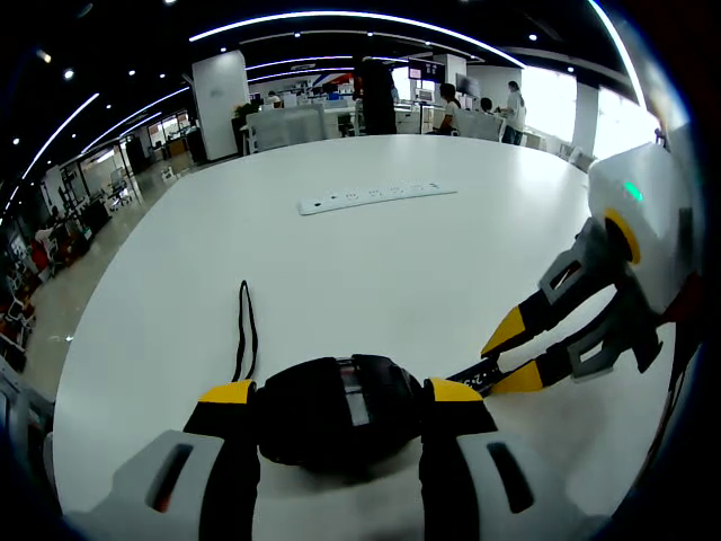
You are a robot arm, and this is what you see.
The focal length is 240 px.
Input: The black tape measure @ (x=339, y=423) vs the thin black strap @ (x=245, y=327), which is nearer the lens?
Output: The black tape measure.
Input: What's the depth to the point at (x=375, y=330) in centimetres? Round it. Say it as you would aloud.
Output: Twenty centimetres.
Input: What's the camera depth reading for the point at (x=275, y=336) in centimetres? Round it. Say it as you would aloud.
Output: Twenty centimetres.
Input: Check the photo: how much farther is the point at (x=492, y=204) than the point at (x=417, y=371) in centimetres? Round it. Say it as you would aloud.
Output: Twenty-one centimetres.
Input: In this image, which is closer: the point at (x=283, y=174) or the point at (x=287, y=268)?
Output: The point at (x=287, y=268).
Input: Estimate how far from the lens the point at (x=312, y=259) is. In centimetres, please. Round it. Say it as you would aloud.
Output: Twenty-eight centimetres.
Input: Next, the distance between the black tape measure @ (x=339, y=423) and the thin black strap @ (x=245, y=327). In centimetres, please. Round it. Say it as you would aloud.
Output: Sixteen centimetres.
